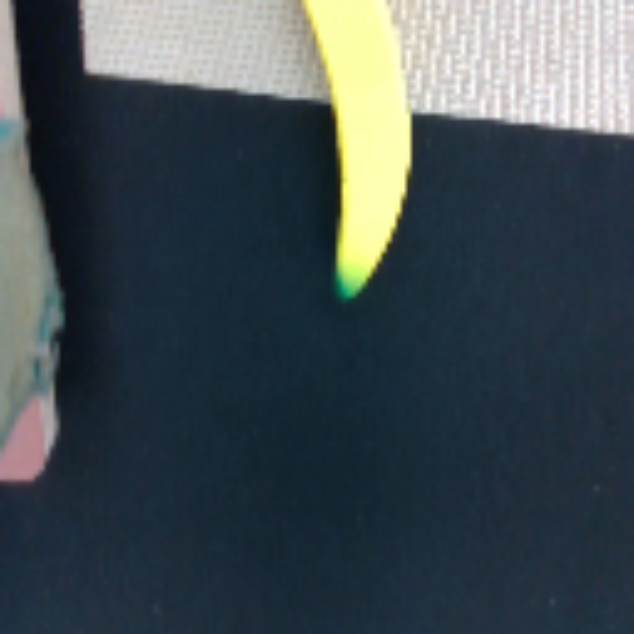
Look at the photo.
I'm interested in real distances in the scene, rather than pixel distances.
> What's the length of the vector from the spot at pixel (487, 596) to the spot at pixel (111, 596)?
In the real scene, the spot at pixel (487, 596) and the spot at pixel (111, 596) are separated by 14.9 centimeters, point to point.
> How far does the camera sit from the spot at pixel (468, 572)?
From the viewpoint of this photo, the spot at pixel (468, 572) is 23.8 centimeters away.
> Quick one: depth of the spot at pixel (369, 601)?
The distance between the lens and the spot at pixel (369, 601) is 24.1 centimeters.
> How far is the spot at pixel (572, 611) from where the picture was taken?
Judging by eye, the spot at pixel (572, 611) is 24.0 centimeters from the camera.
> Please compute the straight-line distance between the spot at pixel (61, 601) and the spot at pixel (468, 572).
The straight-line distance between the spot at pixel (61, 601) and the spot at pixel (468, 572) is 16.1 centimeters.
